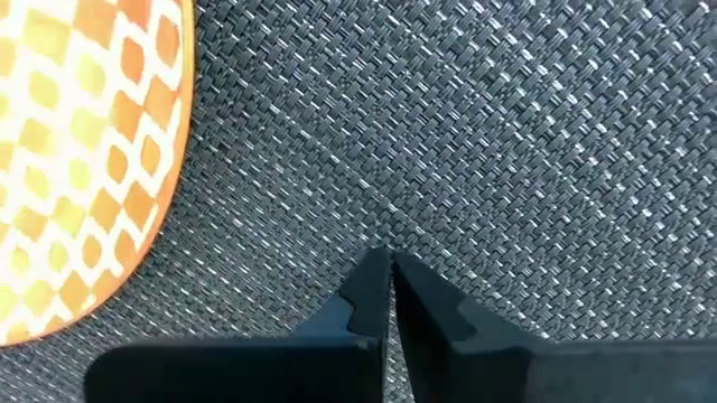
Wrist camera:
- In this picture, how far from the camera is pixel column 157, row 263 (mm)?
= 114
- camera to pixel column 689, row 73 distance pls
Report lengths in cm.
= 7.8
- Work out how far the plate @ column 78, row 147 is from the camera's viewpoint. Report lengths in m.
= 0.096
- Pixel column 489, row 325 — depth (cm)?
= 6.2
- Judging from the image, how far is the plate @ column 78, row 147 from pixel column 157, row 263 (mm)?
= 40
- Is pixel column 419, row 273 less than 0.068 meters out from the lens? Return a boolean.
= false
